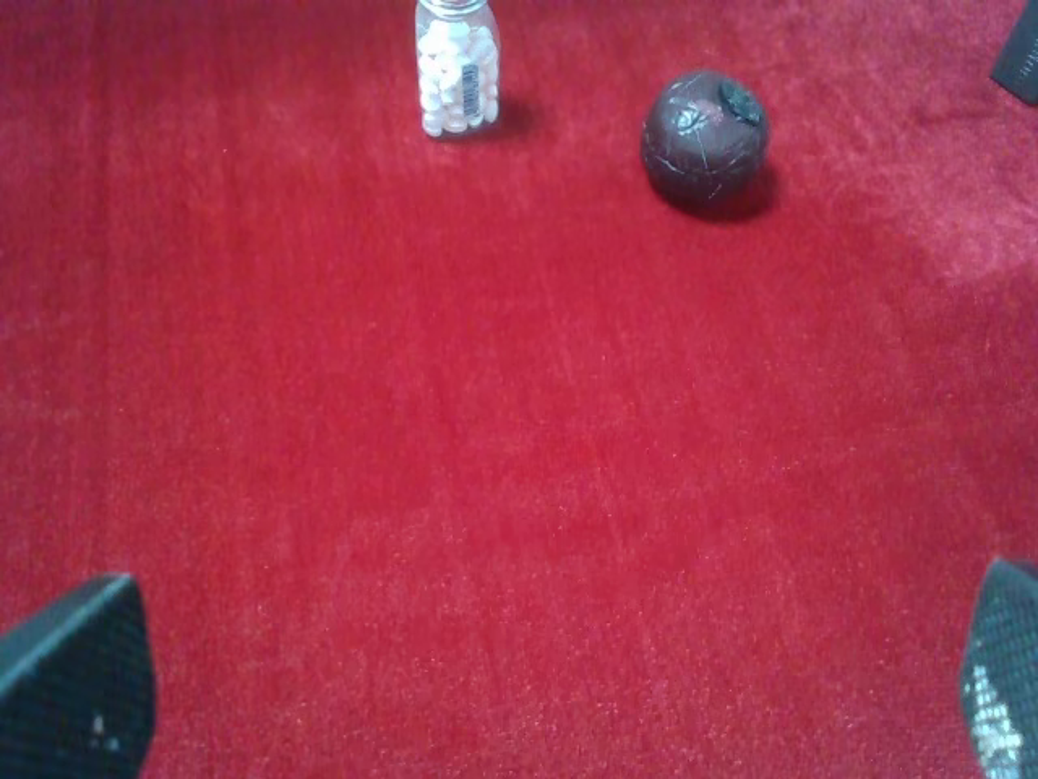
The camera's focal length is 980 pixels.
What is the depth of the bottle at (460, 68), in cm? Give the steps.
Real span ≈ 3.9 cm
Edge pixels: (417, 68), (498, 68)
Span in the image = 498 - 417 = 81 px
Distance from the camera = focal length · real span / span in the image = 980 · 3.9 / 81 = 47.2 cm
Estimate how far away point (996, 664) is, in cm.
10.0
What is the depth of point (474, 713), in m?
0.351
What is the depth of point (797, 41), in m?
0.555
